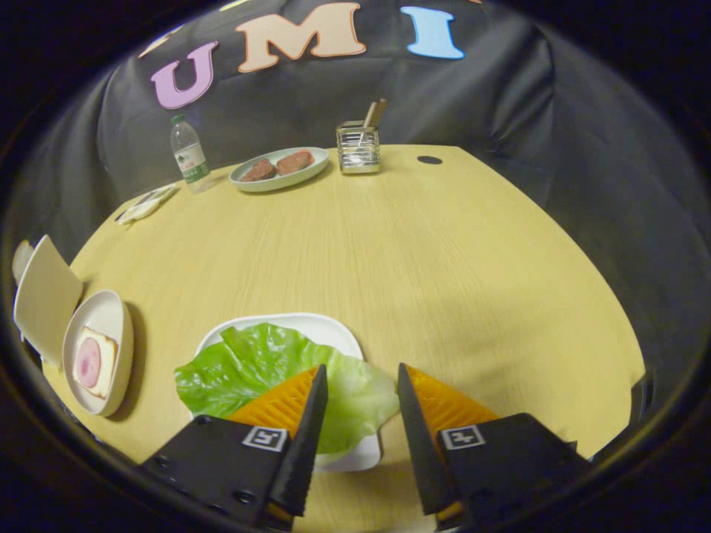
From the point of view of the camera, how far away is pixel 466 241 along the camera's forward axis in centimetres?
27.7

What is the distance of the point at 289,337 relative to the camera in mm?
171

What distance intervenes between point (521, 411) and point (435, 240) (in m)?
0.232

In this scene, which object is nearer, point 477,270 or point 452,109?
point 477,270

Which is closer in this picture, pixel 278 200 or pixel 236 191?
pixel 278 200

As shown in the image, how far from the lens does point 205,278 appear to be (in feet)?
0.840

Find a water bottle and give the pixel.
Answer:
[189, 154]

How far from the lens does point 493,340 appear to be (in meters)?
0.173

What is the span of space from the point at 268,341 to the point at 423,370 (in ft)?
0.396

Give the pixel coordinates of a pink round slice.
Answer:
[87,362]

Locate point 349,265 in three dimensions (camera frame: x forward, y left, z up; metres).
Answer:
(0.256, 0.006, 0.001)

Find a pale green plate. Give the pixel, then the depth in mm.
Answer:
[269, 181], 389 mm

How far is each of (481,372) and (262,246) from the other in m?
0.287

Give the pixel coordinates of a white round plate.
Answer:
[110,314]

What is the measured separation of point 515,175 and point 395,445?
3.102ft

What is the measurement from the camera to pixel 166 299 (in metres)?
0.234

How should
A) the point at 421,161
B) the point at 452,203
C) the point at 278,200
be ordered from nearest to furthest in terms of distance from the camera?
the point at 452,203 → the point at 278,200 → the point at 421,161

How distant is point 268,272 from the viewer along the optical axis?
25.8cm

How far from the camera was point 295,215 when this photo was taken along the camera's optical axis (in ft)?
1.144

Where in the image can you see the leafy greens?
(244, 370)

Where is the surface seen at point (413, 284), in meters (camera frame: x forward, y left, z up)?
(0.229, -0.056, -0.020)

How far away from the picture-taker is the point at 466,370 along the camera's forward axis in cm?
15.7

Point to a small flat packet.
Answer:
(146, 203)
